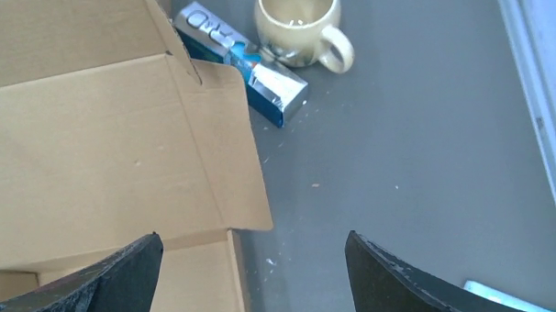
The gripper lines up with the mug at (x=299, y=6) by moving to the right.
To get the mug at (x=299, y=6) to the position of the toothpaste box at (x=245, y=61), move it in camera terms 65 mm left, 66 mm down and 2 mm back.
